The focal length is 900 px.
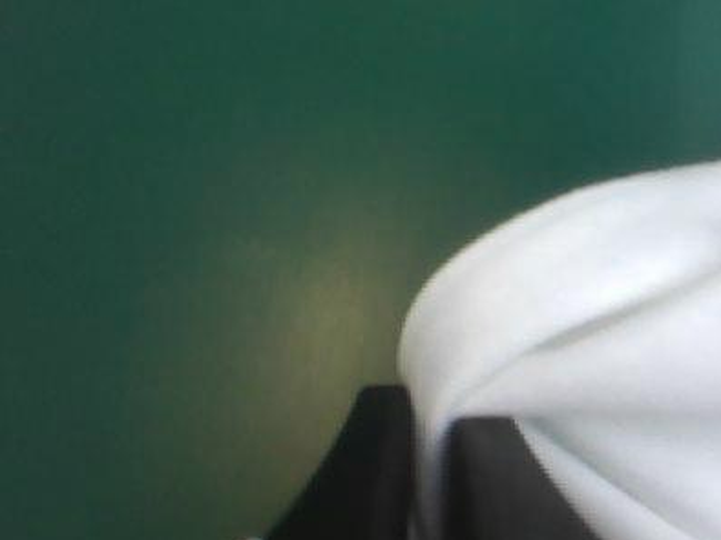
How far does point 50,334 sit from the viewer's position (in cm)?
21.2

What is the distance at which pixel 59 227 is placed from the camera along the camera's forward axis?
210 mm

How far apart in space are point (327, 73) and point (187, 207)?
43 millimetres

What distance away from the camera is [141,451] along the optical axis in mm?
205

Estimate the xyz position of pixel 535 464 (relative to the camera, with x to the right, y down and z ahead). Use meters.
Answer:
(0.018, 0.020, 0.095)

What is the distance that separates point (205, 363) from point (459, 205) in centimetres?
6.5

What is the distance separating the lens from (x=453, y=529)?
0.338ft

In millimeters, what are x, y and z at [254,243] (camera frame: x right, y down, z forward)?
(-22, -6, 192)

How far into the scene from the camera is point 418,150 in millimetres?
178

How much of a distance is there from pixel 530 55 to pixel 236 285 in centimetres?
7.8

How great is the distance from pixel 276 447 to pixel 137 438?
1.31 inches

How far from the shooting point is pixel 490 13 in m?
0.171

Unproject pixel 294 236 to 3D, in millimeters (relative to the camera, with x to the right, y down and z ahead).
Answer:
(-14, -7, 189)

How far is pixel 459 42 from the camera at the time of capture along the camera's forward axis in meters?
0.174

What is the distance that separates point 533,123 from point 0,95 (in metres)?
0.125

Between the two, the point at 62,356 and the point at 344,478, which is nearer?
the point at 344,478

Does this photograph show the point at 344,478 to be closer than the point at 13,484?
Yes

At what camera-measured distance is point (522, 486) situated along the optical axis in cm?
9.0

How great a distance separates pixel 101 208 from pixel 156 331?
0.030m

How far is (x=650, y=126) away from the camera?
16.2 cm
